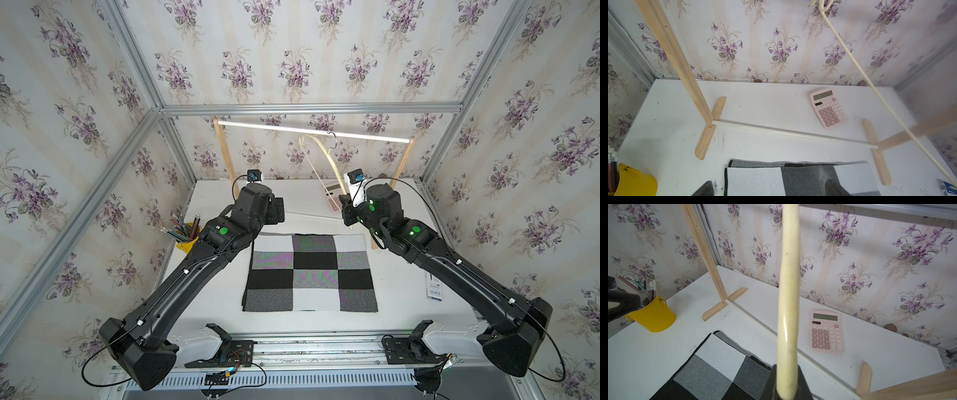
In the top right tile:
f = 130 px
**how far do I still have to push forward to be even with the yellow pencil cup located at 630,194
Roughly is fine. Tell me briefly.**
4 inches.

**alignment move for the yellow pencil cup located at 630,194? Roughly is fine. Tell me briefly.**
You'd go 12 inches to the left and 7 inches down.

